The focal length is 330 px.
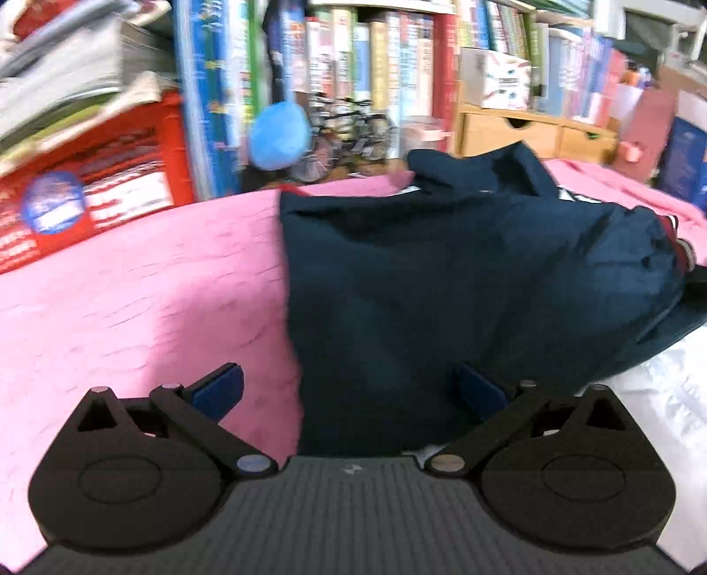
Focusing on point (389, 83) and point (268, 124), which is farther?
point (389, 83)

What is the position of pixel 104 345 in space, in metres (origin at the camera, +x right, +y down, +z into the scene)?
(-0.180, 0.042, 0.187)

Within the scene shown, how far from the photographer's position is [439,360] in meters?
0.152

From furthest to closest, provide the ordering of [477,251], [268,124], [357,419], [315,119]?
1. [315,119]
2. [268,124]
3. [477,251]
4. [357,419]

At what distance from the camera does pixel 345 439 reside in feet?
0.429

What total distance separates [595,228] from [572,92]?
435 millimetres

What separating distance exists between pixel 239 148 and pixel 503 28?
1.632ft

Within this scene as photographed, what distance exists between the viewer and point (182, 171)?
0.326 metres

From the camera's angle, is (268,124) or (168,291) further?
(268,124)

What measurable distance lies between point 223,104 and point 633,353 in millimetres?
440

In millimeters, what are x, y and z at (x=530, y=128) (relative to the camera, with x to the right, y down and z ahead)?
(303, -273, 462)

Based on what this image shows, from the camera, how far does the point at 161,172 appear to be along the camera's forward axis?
313 millimetres

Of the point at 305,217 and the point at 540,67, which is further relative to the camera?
the point at 540,67

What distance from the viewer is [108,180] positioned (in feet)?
0.943

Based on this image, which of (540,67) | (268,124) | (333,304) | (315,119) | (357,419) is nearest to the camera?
(357,419)

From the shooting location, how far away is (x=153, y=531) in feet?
0.110

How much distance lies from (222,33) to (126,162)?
0.584ft

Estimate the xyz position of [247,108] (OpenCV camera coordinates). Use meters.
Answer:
(-0.122, -0.207, 0.331)

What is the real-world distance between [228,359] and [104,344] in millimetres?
106

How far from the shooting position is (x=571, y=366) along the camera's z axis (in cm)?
14.7

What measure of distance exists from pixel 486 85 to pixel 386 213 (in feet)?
1.148

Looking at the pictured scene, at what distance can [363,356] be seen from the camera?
154 millimetres

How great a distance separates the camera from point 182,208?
344 mm
